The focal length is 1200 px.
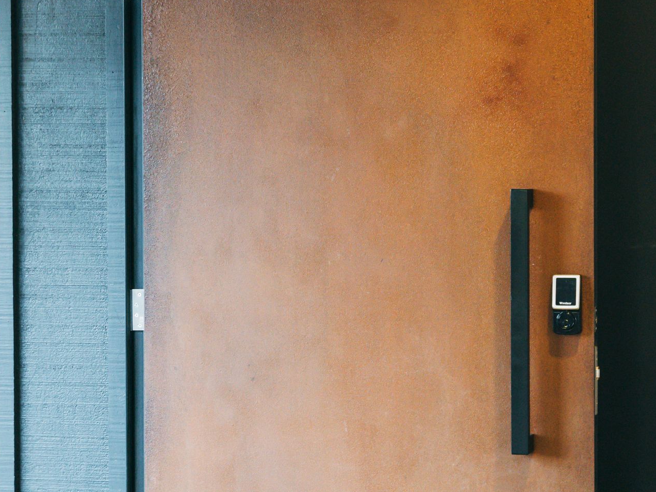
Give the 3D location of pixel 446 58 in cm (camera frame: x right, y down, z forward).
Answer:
(27, -43, 273)

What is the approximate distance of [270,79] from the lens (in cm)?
285

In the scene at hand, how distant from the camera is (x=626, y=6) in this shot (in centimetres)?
285

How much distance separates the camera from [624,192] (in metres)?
2.87

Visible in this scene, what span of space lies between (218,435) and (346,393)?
1.08ft

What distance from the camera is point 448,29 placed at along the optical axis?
2.73 m

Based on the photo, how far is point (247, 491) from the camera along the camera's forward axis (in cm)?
287

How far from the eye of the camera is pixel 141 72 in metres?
2.99

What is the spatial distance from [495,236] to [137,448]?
1028mm

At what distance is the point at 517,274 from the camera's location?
2636 mm

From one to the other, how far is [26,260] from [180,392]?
54 cm

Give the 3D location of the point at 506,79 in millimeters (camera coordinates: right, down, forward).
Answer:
(401, -375, 2692)

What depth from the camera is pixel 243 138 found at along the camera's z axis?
2867 mm

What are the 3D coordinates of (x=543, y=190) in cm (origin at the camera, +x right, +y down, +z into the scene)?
(48, -13, 267)

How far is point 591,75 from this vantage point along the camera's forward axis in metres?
2.65

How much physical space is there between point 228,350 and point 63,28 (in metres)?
0.90

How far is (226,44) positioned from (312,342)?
72 cm

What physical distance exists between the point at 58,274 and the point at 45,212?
16cm
